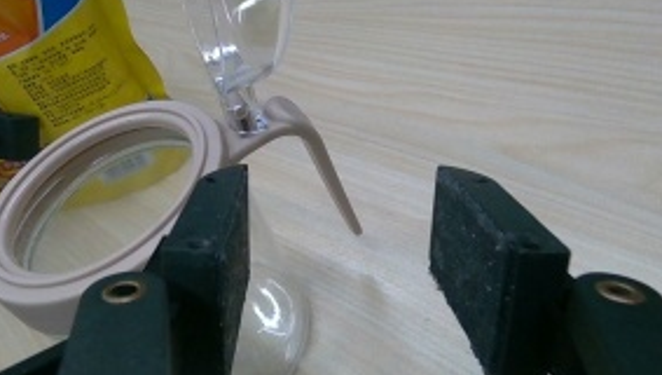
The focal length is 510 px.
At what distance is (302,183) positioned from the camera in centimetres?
26.2

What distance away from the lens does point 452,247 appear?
0.10 meters

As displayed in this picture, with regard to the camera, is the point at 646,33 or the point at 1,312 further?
the point at 646,33

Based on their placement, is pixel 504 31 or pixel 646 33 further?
pixel 504 31

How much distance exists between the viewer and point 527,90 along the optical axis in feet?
0.88

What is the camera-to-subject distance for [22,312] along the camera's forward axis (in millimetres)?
124

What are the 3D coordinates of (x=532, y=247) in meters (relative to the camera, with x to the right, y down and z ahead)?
(0.028, 0.008, 0.073)

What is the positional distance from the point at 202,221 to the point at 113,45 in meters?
0.23

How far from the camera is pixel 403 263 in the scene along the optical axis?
216 mm

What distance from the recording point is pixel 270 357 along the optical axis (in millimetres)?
200

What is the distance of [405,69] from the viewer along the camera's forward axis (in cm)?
30.9

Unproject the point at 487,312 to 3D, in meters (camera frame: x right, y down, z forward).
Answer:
(0.024, 0.019, 0.080)

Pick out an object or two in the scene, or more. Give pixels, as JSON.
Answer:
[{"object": "jar", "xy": [108, 233]}]

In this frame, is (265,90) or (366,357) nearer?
(366,357)

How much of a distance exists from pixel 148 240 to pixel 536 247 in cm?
7.5

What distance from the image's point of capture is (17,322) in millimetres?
248

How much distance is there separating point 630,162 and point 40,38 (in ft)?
0.92

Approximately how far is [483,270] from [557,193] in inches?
6.19
